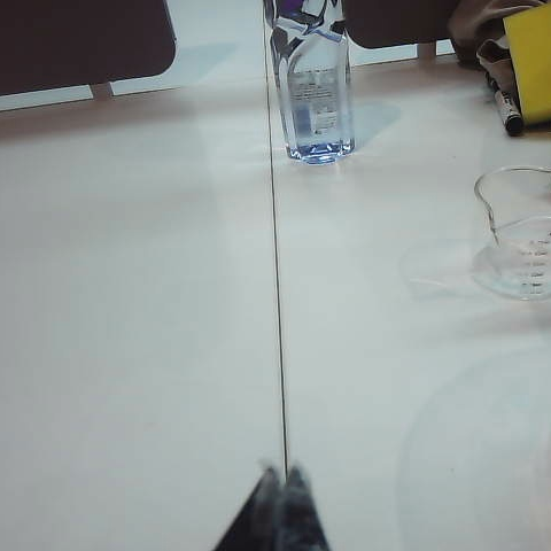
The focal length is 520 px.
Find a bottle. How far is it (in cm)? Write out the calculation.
Pixel: (308, 37)
Edge pixels: (276, 84), (349, 74)
Size in the image = √((349 - 276)² + (84 - 74)²) = 74 px
Physical size ≈ 6.0 cm
Distance = focal length · physical size / size in the image = 520 · 6.0 / 74 = 42.2 cm
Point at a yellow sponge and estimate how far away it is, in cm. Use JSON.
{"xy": [550, 35], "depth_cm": 45.0}
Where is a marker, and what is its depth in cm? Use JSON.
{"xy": [509, 114], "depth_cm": 46.5}
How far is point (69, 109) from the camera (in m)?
0.620
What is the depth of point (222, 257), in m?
0.355
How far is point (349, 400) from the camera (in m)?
0.251
